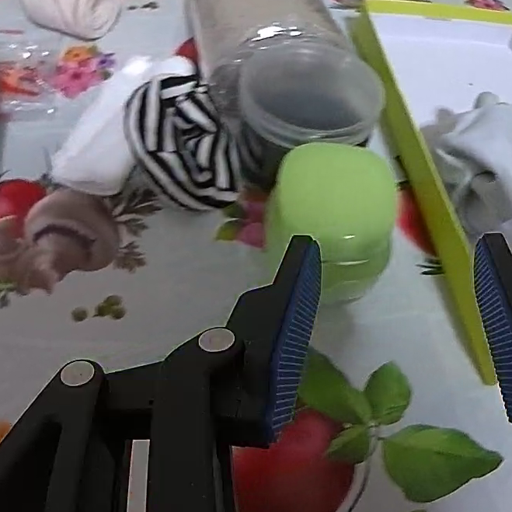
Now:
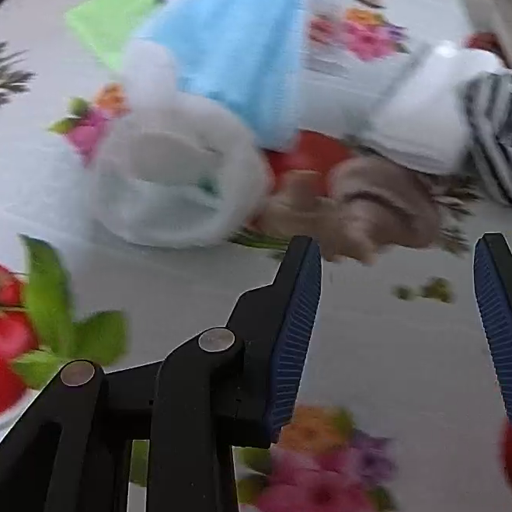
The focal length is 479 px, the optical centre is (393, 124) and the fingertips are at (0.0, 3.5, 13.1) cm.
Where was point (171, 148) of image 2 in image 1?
out of view
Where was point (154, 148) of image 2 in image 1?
out of view
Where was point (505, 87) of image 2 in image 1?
[154, 94]
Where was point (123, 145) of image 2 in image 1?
out of view
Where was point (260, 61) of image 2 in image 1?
out of view
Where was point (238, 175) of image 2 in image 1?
out of view
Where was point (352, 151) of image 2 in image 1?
[46, 190]
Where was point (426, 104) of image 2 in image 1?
[100, 129]
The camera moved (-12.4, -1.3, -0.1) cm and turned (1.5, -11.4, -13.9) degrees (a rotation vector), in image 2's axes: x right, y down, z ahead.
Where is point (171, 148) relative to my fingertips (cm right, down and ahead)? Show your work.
Same point in image 1: out of view, so can't triangulate
Depth by eye ≈ 14.4 cm
Right of the camera ≈ -7.2 cm
Down from the camera ≈ 0.8 cm
Offset = (right, down, depth) − fingertips = (-7.2, 0.8, 14.4) − (0.0, 3.5, 13.1) = (-7.2, -2.7, 1.3) cm
Is that point where the fingertips would close? no
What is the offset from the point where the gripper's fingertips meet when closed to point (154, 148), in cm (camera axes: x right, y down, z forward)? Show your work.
Same point in image 1: out of view, so can't triangulate
Depth by eye ≈ 14.2 cm
Right of the camera ≈ -7.8 cm
Down from the camera ≈ 0.8 cm
Offset = (right, down, depth) − fingertips = (-7.8, 0.8, 14.2) − (0.0, 3.5, 13.1) = (-7.8, -2.7, 1.1) cm
Is that point where the fingertips would close? no
